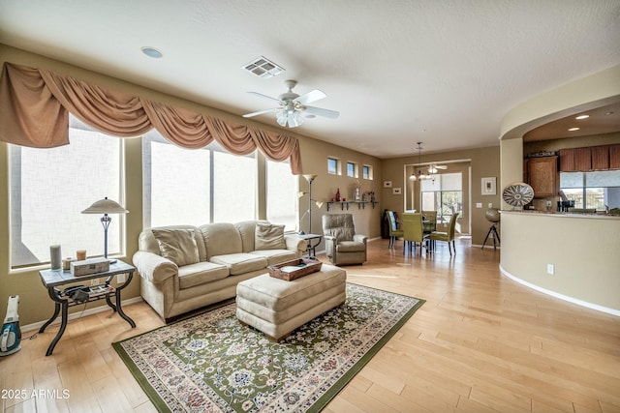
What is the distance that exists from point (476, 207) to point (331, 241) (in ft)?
16.1

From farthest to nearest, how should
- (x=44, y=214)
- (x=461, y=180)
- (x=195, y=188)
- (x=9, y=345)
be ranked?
(x=461, y=180)
(x=195, y=188)
(x=44, y=214)
(x=9, y=345)

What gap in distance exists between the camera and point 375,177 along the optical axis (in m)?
8.61

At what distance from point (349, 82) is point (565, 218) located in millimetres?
3370

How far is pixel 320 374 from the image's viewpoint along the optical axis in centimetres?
188

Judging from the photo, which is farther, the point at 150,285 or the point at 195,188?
the point at 195,188

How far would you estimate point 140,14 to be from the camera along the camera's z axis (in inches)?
77.5

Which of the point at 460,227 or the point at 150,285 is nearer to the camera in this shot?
the point at 150,285

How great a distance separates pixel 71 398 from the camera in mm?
1655

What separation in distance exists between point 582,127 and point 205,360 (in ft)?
23.6

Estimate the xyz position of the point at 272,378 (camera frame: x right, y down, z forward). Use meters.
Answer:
(-0.27, 1.25, 1.83)

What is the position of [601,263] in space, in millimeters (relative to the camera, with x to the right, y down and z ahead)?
(3438, 675, 2986)

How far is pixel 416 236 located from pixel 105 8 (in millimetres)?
5971

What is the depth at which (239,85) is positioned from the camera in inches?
127

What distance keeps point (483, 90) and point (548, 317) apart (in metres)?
2.87

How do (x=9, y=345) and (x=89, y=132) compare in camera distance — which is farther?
(x=89, y=132)

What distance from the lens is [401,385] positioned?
1.77 metres

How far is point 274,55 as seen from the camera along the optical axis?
8.37 feet

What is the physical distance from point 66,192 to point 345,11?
11.1 ft

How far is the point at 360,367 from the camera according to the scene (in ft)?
6.44

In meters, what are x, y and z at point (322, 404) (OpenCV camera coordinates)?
(0.08, 1.25, 1.60)

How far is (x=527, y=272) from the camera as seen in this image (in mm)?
3844

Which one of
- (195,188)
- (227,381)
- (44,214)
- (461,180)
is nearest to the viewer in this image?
(227,381)
